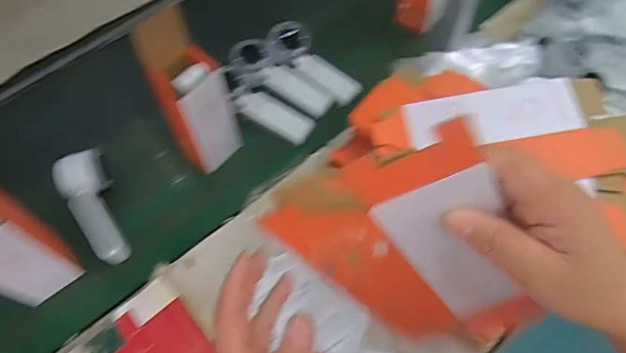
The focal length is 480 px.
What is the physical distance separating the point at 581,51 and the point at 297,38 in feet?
1.363

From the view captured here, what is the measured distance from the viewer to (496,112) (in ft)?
1.679

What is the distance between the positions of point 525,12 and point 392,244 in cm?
63.0

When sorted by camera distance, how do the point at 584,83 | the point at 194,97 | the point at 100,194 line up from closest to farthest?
1. the point at 584,83
2. the point at 194,97
3. the point at 100,194

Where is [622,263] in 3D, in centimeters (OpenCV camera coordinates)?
(15.8, 4.5, 24.4)

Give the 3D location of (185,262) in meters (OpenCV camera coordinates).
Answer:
(-0.166, 0.112, 0.621)

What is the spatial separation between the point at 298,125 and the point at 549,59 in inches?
15.11

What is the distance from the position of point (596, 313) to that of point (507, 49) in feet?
1.676

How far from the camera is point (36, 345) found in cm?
61.4

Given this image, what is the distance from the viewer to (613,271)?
238 millimetres

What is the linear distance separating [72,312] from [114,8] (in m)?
0.629

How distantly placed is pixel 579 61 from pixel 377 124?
0.377 metres

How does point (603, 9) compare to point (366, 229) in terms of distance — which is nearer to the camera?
point (366, 229)

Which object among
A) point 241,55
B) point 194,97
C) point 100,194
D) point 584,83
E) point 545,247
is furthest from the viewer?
point 241,55

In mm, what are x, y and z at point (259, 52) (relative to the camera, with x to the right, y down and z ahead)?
(-83, -191, 732)

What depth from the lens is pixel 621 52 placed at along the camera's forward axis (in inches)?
26.93

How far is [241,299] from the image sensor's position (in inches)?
11.91

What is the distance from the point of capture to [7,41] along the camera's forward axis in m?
0.907

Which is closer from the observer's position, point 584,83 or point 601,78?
point 584,83

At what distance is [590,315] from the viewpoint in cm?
24.8

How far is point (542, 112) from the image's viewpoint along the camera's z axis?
0.503 metres

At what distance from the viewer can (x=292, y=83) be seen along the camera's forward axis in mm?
742

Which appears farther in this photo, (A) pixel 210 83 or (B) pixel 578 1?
(B) pixel 578 1
